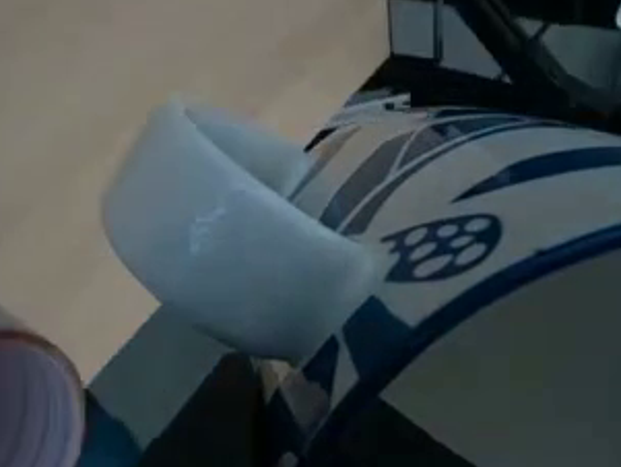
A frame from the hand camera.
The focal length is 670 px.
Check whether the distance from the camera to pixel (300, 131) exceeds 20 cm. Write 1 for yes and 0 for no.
1

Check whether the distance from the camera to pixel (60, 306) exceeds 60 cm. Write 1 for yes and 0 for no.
0

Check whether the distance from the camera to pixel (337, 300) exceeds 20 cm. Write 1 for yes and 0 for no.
0

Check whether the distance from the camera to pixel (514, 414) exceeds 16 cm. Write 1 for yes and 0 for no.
0

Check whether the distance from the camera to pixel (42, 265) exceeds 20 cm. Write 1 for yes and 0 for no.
1

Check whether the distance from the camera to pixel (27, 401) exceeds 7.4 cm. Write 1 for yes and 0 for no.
1

